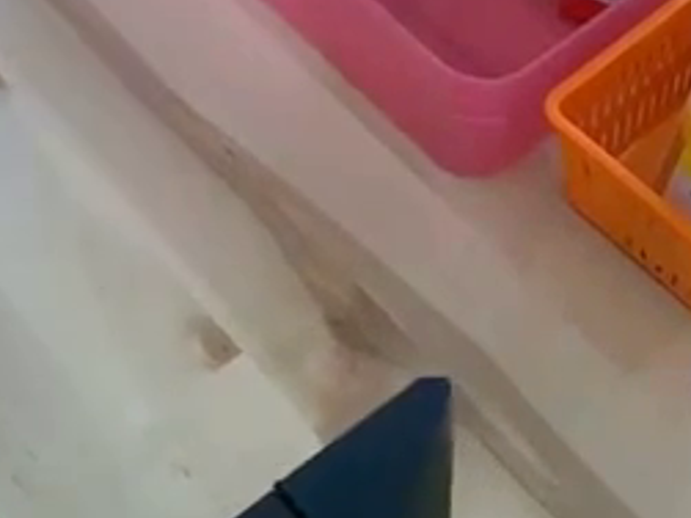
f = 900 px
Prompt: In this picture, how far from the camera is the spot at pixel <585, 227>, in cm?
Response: about 31.9 cm

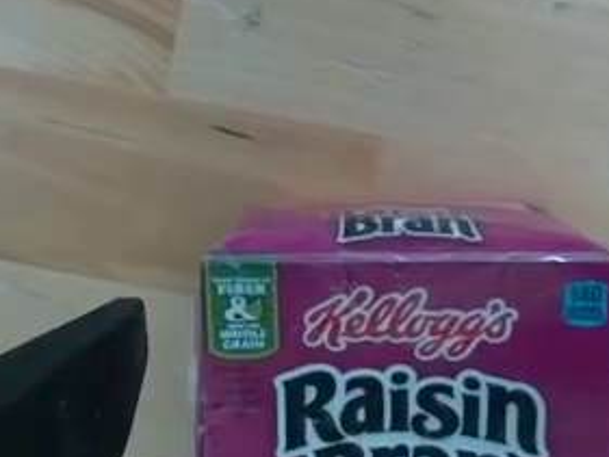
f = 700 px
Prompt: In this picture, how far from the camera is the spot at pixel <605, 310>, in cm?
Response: about 11.4 cm

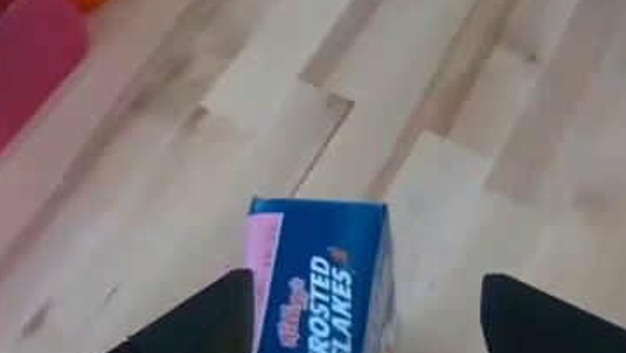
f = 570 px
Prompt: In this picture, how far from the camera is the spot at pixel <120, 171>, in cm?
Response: about 33.8 cm

